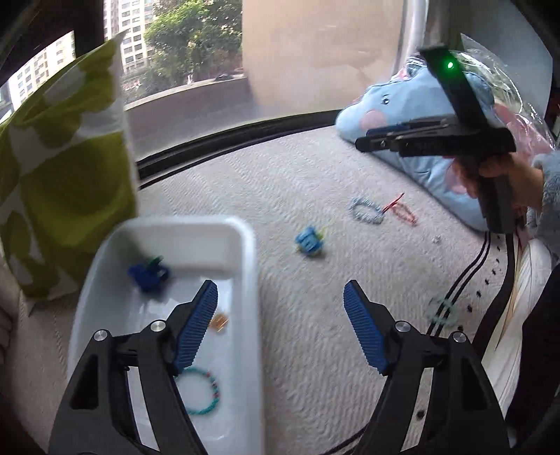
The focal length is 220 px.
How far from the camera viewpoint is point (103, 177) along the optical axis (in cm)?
21.1

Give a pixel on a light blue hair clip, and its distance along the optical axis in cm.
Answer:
(310,242), 29.1 cm

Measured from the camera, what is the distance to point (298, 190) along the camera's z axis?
395 mm

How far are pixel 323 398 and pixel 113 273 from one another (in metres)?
0.296

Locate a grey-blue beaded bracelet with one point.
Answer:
[366,210]

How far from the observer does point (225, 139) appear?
0.491 m

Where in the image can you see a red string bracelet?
[403, 212]

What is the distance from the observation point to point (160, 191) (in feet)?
1.278

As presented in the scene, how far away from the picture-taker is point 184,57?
1.087 feet

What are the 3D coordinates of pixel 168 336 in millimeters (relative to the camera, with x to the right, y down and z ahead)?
(-42, 41, 67)

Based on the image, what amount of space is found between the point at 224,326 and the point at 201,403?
0.332ft

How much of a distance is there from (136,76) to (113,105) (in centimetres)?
16.7

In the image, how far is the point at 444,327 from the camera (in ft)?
0.721

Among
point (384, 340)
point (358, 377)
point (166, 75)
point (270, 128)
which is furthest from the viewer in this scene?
point (270, 128)

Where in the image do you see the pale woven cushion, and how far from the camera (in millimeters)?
(308, 350), 216 millimeters

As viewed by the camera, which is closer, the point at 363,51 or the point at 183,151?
the point at 183,151

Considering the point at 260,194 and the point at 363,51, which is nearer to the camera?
the point at 260,194

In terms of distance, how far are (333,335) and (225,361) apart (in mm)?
128

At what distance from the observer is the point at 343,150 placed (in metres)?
0.512

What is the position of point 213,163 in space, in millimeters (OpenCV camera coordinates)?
(-147, -143, 452)

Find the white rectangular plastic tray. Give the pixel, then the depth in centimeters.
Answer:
[250, 266], 20.8 centimeters

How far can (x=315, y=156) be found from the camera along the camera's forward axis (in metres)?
0.484

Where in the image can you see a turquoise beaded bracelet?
(203, 392)
